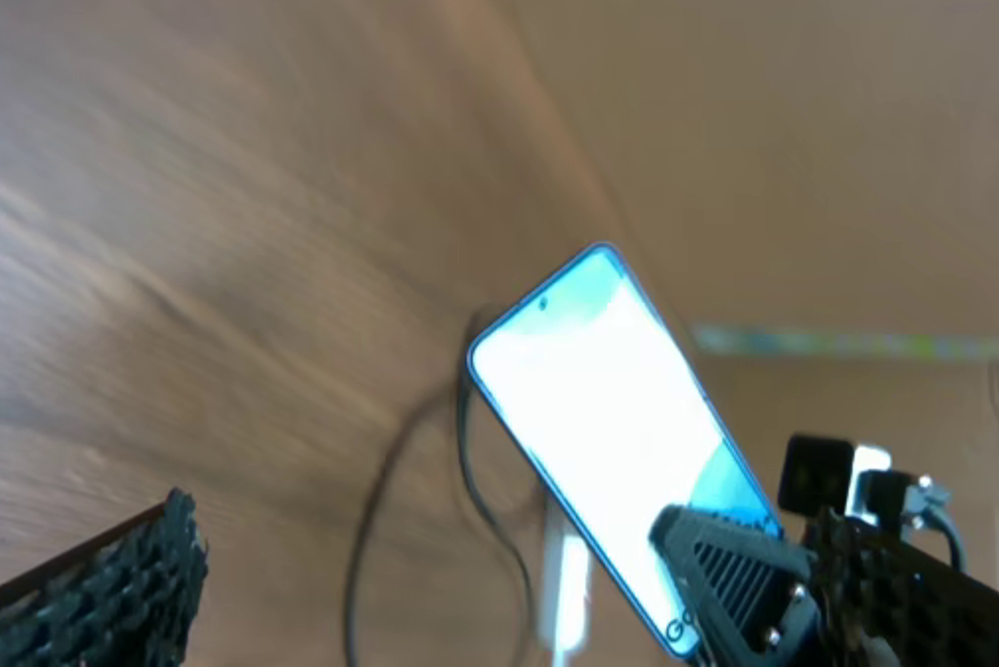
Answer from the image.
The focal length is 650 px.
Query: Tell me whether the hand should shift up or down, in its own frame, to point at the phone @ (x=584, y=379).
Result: down
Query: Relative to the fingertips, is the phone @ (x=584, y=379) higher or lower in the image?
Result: higher
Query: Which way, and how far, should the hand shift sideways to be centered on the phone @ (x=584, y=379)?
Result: right 0.028 meters
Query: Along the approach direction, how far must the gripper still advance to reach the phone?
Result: 0.144 meters
